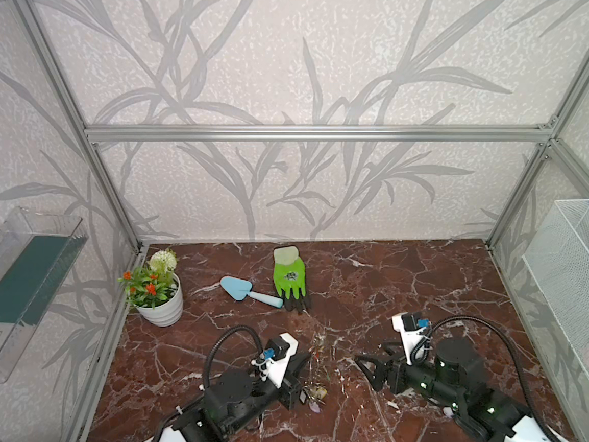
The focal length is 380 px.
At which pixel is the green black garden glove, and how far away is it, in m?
(289, 268), 1.153 m
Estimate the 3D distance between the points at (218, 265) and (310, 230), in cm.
31.9
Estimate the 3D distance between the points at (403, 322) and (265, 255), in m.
0.61
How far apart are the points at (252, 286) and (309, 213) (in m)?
0.30
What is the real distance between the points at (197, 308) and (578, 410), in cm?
100.5
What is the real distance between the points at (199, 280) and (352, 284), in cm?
46.2
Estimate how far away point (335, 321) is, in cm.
104.4
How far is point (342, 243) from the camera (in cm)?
123.2
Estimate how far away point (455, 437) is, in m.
0.85
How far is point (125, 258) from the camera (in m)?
1.23
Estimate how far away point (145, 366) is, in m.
0.96
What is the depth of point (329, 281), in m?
1.13
